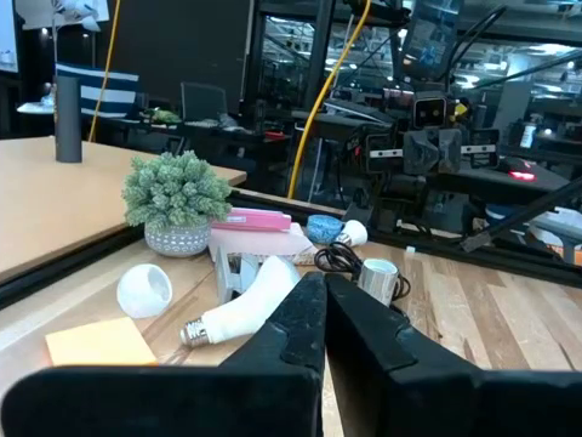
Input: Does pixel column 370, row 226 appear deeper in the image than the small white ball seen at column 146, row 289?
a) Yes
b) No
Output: a)
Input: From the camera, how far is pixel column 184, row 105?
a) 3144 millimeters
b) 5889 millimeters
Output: a)
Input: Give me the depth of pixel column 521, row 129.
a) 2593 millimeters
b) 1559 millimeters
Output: a)
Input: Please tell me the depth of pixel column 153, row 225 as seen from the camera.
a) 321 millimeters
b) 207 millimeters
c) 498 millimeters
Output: c)
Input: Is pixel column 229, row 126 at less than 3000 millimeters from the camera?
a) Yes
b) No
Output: a)
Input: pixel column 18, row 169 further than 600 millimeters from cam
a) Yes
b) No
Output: a)
